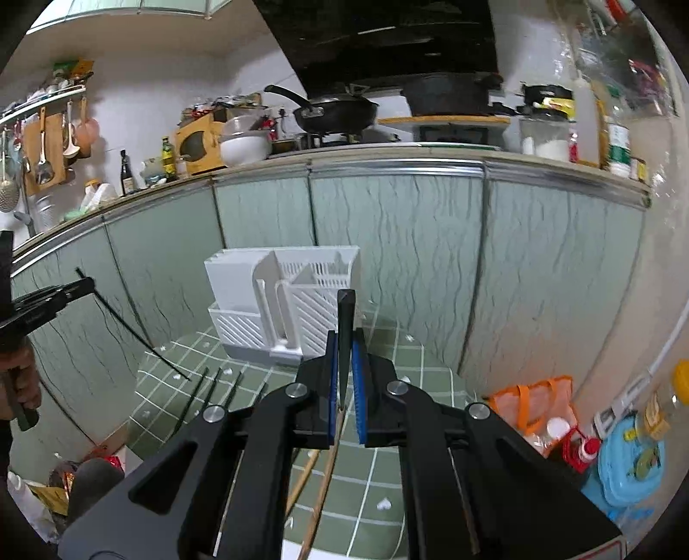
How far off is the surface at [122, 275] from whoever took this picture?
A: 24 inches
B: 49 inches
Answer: A
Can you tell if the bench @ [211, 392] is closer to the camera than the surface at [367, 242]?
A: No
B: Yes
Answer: B
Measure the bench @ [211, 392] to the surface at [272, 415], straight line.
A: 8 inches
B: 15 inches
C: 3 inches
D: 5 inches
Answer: B
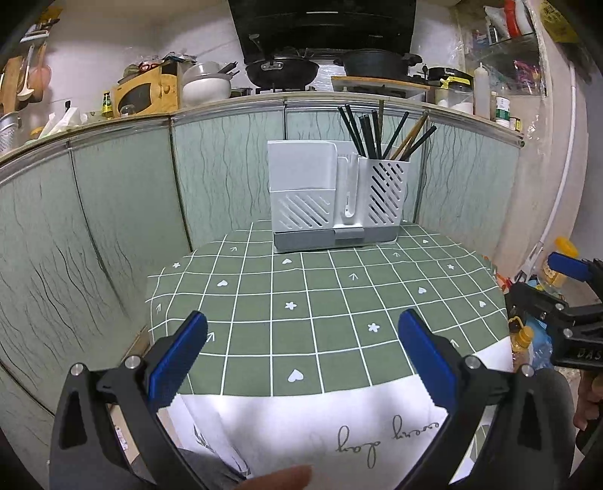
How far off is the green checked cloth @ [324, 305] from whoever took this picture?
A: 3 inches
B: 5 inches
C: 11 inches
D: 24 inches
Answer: C
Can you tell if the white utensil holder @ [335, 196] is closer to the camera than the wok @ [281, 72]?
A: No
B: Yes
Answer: B
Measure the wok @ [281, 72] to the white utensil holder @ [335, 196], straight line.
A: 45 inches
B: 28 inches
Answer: B
